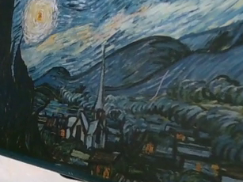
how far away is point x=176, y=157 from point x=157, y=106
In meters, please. They're about 0.016 m apart.
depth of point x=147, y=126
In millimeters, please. It's 92 mm away.
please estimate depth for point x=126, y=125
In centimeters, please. Maybe 9.6 cm.
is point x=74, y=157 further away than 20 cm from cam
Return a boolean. False
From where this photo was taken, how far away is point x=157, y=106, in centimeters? It's about 9.1 cm away.
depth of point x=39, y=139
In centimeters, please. Maybe 12.0 cm.
